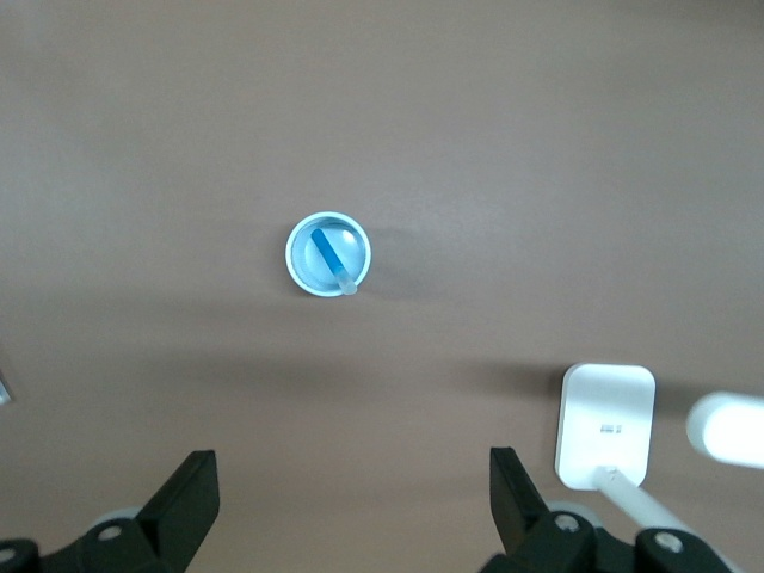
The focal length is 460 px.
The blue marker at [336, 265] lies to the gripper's left.
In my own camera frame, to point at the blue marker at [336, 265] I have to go up.
